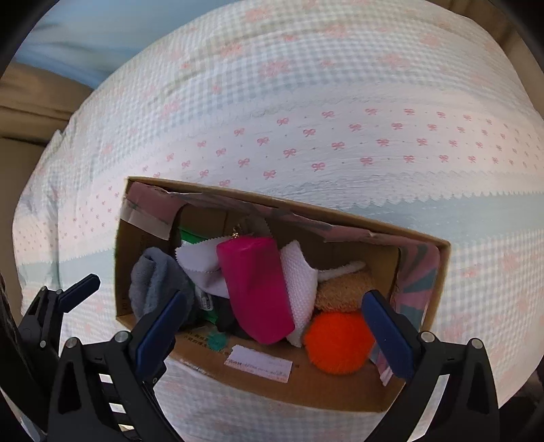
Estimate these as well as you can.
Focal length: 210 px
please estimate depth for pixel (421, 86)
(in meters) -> 0.18 meters.
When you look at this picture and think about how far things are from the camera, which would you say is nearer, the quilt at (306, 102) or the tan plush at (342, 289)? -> The tan plush.
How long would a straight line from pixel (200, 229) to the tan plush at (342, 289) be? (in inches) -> 7 inches.
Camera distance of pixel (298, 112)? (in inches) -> 9 inches.
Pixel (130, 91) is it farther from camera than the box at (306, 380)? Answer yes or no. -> Yes.
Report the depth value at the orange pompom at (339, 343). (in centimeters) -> 16 centimeters.
